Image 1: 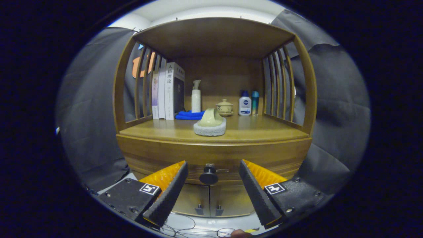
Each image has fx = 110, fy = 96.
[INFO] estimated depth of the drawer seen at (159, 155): 20.2 cm
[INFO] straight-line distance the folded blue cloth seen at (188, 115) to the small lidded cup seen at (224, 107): 16.1 cm
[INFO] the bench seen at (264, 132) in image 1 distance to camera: 24.3 cm
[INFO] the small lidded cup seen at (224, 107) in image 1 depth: 45.7 cm
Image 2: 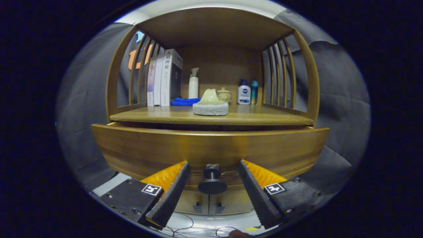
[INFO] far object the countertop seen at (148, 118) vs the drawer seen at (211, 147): The countertop
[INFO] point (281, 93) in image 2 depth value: 34.5 cm
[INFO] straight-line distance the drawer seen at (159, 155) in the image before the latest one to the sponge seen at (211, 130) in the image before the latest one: 13.6 cm
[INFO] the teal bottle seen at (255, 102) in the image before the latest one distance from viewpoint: 50.3 cm
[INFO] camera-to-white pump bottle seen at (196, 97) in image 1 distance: 48.5 cm
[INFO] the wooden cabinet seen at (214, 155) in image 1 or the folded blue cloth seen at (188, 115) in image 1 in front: The wooden cabinet
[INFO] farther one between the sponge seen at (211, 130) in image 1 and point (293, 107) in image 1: Point (293, 107) in image 1
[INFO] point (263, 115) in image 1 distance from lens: 50.5 cm
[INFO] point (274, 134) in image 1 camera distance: 22.2 cm
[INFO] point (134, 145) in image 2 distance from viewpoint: 13.5 cm
